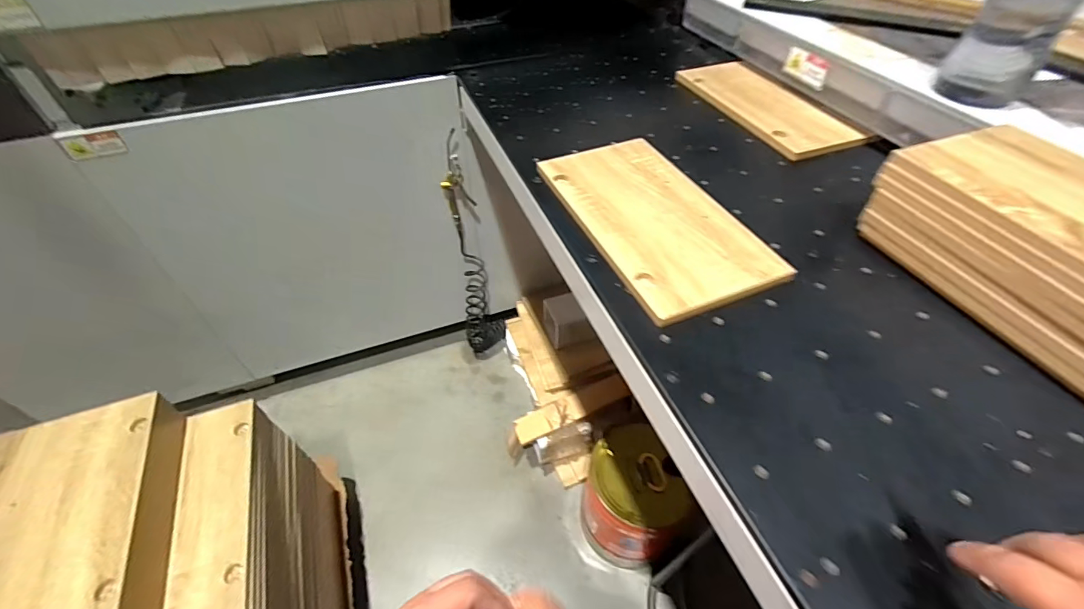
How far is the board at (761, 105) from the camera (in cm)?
87.0
